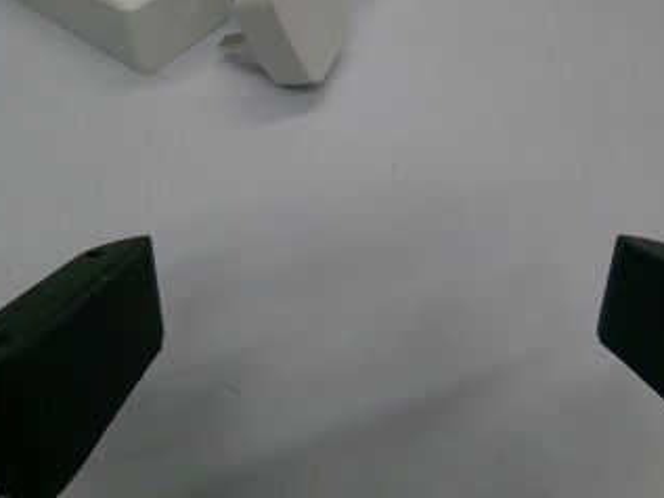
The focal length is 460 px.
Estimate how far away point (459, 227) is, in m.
0.138
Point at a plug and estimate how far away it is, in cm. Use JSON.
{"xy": [292, 34], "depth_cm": 13.9}
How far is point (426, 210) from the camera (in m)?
0.140
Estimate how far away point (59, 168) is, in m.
0.134
